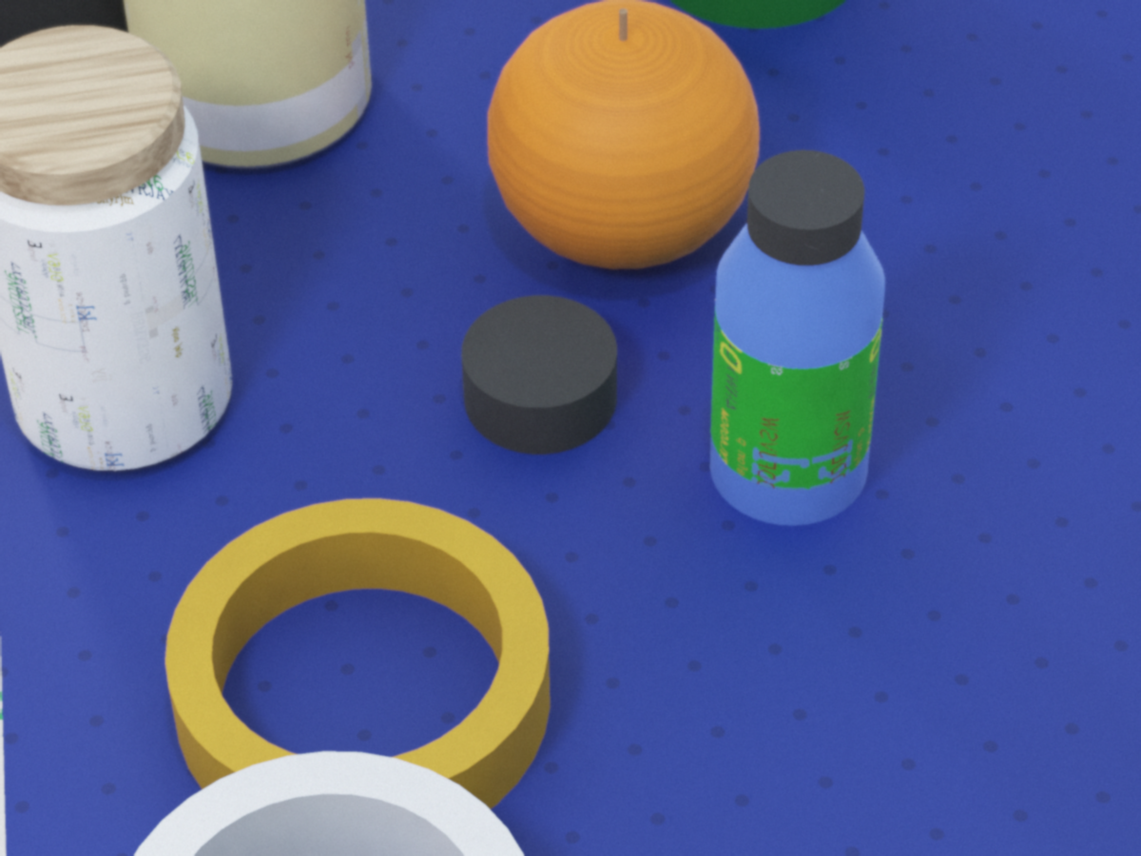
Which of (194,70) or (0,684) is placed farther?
(194,70)

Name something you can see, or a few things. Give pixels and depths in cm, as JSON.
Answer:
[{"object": "jar", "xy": [106, 252], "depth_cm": 77.2}]

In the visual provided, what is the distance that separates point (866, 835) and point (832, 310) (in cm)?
13.6

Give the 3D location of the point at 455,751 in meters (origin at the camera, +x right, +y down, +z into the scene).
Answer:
(-0.029, 0.082, 0.744)

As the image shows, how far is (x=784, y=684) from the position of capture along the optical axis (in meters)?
0.787

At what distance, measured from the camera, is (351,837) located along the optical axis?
2.362 feet

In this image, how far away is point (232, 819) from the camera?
702 millimetres

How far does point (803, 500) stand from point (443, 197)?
0.171 m

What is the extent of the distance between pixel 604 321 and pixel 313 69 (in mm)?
128

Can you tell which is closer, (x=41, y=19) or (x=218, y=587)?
(x=218, y=587)

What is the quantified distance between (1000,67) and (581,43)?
0.559ft

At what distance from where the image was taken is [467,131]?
0.936 m

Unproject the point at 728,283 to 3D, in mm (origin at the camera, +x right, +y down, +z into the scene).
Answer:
(42, -38, 777)

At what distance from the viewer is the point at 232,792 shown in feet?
2.320

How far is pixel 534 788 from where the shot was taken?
2.511ft

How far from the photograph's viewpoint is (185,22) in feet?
2.886

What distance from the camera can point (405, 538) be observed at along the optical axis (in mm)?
793
